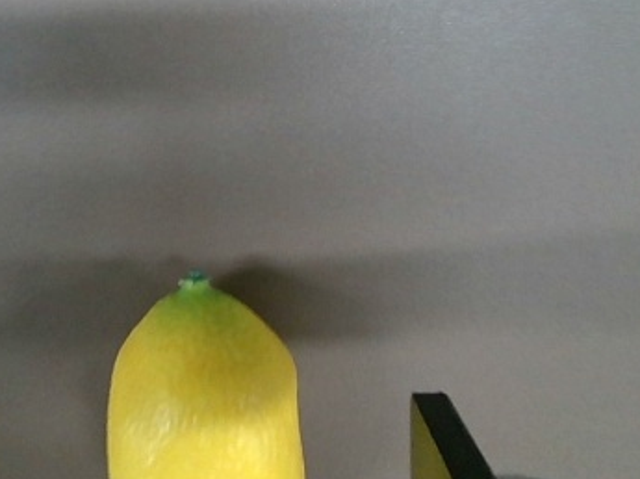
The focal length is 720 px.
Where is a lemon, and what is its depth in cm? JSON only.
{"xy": [204, 429], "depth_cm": 19.3}
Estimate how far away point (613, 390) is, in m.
0.242
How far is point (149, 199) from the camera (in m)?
0.236
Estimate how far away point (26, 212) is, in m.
0.238
